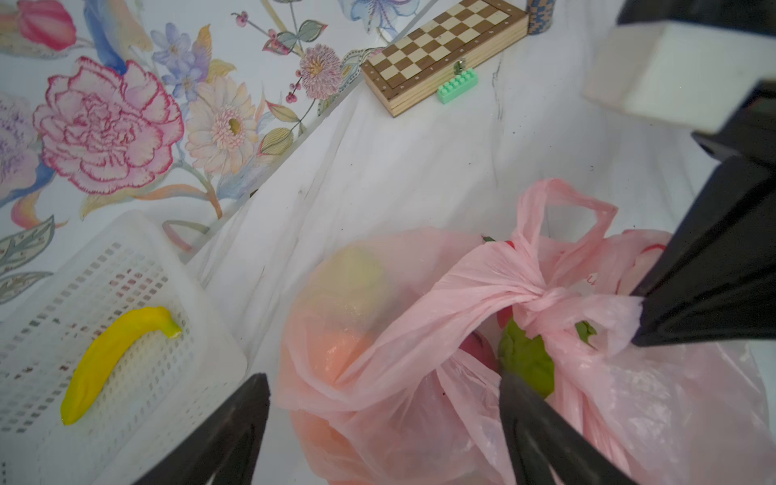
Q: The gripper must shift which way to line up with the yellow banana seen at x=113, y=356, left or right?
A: Left.
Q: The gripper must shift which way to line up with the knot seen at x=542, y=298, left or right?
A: Right.
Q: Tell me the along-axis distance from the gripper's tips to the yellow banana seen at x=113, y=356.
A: 18.5 cm.
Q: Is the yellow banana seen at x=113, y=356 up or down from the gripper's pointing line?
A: Down.
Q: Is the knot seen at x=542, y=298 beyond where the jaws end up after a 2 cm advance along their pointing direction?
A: Yes.
